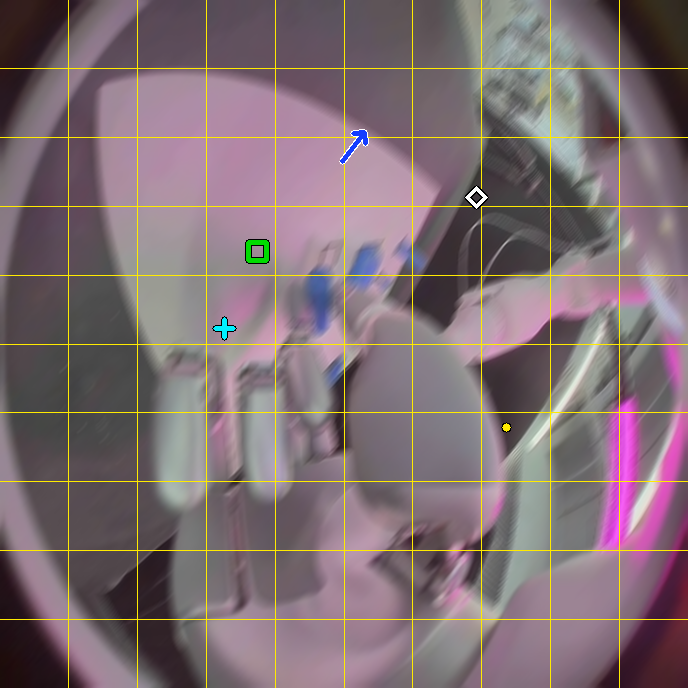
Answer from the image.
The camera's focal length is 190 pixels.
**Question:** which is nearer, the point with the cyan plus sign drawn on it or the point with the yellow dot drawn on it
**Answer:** point with the cyan plus sign drawn on it

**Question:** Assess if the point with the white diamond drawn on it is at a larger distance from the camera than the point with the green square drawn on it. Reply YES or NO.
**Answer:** YES

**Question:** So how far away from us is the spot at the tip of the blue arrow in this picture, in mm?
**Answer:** 97

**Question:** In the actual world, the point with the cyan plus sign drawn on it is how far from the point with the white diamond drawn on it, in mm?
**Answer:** 789

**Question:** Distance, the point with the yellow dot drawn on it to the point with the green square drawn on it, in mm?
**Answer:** 1325

